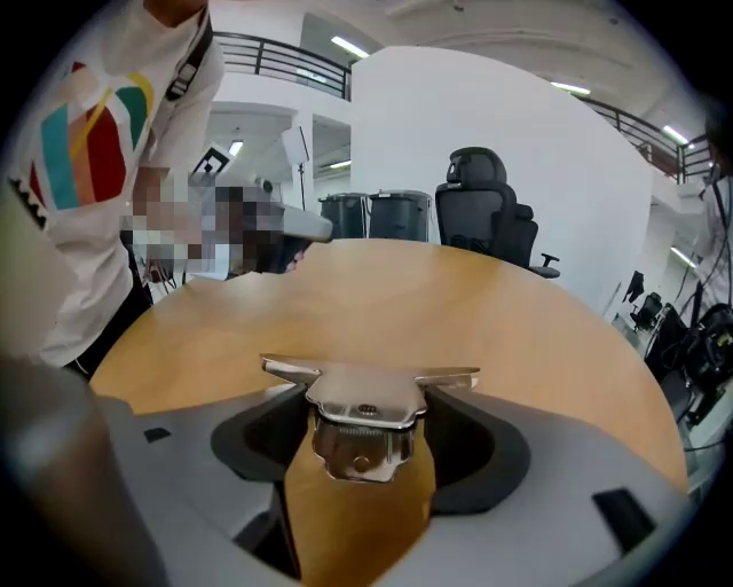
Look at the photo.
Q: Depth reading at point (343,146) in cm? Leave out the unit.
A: 341
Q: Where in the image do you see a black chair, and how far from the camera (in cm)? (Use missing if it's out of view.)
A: (487,219), 58 centimetres
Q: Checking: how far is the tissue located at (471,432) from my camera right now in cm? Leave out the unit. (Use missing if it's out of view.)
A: missing
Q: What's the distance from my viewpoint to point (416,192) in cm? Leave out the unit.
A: 162
